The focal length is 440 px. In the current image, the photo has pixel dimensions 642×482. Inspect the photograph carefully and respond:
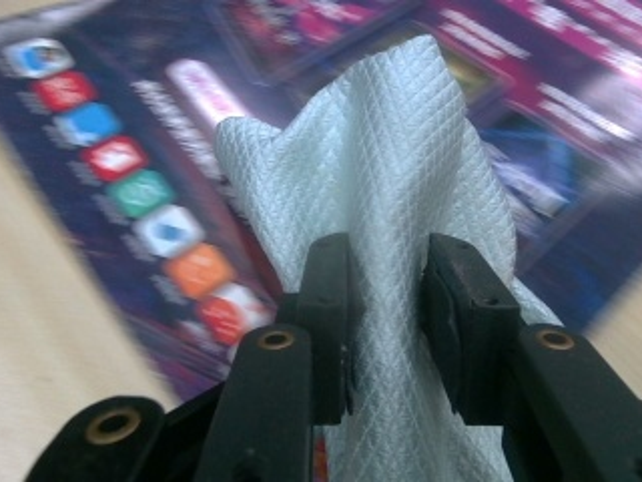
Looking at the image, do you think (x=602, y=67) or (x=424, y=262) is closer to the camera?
(x=424, y=262)

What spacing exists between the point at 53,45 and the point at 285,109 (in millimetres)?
79

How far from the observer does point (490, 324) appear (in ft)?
0.222

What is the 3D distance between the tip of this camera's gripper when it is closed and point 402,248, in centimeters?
2.5

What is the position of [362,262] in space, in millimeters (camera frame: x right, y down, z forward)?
(8, 4, 88)

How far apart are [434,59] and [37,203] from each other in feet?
0.397

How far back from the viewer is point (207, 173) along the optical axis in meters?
0.129

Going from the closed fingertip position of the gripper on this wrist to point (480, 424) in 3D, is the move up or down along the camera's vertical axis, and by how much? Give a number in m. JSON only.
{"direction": "down", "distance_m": 0.024}

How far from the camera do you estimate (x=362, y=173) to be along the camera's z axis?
92mm

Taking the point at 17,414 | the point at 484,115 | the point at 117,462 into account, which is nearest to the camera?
the point at 117,462

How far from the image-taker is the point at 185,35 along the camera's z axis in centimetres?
15.1

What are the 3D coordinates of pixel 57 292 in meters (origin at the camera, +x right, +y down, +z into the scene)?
(-0.072, 0.014, 0.124)

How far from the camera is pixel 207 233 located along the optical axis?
0.398ft

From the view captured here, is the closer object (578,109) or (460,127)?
(460,127)

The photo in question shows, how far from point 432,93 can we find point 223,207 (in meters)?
0.065

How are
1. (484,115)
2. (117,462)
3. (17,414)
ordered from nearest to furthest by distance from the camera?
1. (117,462)
2. (17,414)
3. (484,115)

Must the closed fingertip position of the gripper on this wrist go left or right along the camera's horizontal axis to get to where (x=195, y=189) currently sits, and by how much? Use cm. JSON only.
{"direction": "left", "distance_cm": 5.1}

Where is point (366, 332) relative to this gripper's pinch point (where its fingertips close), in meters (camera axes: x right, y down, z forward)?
(-0.007, 0.011, -0.028)

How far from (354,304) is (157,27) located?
0.124m

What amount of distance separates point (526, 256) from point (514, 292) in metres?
0.025

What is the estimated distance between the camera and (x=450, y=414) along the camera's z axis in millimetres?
88

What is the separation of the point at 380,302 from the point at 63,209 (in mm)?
93

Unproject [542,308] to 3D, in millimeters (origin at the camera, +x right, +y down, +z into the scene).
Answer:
(54, 16, 102)

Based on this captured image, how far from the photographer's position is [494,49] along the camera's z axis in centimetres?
15.5

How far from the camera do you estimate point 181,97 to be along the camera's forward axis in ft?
0.459

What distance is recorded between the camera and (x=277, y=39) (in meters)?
0.152
